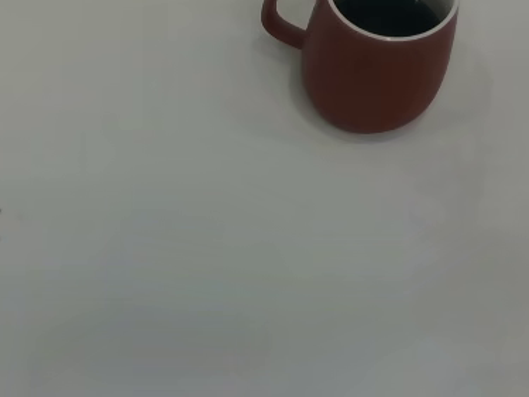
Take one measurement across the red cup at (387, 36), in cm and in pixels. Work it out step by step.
Physical size ≈ 10.2 cm
Opposite edges: (302, 56), (455, 21)
Size in the image = √((455 - 302)² + (56 - 21)²) = 157 px
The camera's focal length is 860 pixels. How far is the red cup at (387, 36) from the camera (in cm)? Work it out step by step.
Depth = focal length × physical size / size in the image = 860 × 10.2 / 157 = 55.9 cm
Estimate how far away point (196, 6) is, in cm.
61.6
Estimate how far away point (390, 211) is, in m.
0.55
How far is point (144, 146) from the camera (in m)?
0.56
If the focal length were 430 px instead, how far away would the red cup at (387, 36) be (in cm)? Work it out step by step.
Depth = focal length × physical size / size in the image = 430 × 10.2 / 157 = 27.9 cm
